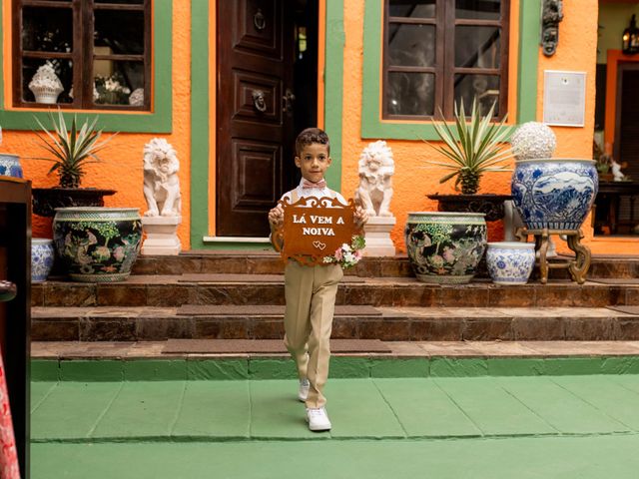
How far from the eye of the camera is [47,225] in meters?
5.88

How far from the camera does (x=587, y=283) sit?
5.32 metres

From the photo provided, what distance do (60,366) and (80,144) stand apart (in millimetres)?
2270

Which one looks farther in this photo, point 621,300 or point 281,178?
point 281,178

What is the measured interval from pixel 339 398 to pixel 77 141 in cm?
329

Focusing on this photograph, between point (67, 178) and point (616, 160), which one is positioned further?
point (616, 160)

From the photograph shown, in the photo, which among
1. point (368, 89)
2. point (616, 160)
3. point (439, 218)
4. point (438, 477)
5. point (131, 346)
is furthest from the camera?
point (616, 160)

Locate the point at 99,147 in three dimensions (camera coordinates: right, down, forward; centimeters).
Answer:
(-195, -82, 587)

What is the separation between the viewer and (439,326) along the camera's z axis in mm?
4566

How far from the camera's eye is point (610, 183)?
826cm

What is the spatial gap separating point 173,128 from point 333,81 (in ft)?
5.05

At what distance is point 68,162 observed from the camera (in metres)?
5.45

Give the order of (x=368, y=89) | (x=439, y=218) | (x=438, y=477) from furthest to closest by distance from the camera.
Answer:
1. (x=368, y=89)
2. (x=439, y=218)
3. (x=438, y=477)

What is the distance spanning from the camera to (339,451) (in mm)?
2857

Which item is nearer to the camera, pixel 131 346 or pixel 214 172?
pixel 131 346

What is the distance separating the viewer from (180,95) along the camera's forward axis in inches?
239

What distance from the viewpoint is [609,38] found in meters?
9.36

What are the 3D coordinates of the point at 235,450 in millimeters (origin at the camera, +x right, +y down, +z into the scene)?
(-364, 912, 2863)

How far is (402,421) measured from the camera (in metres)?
3.23

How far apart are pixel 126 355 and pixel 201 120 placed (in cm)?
282

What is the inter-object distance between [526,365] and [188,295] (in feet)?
7.88

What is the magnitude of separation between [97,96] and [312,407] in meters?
4.19

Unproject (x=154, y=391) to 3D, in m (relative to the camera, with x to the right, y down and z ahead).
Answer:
(-0.91, 0.84, 3.67)
